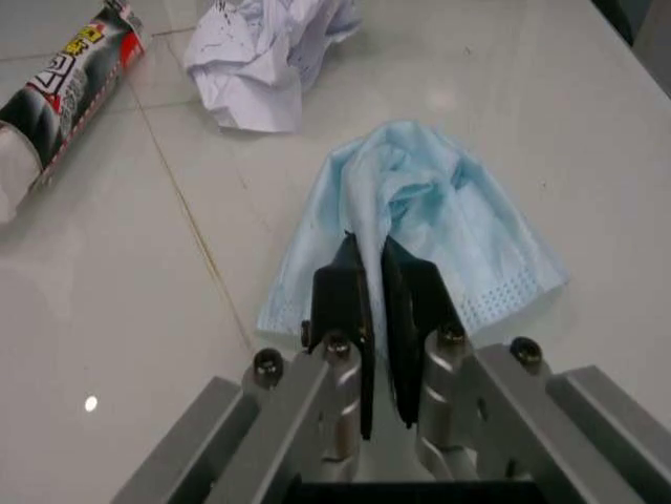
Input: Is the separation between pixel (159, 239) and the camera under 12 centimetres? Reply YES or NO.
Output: NO
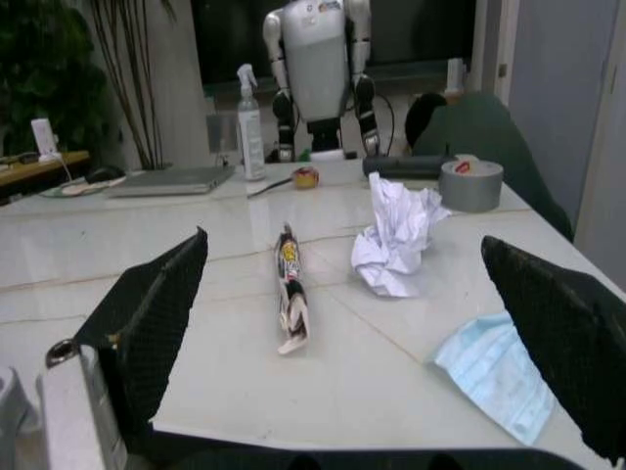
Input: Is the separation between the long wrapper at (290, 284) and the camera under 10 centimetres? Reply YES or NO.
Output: NO
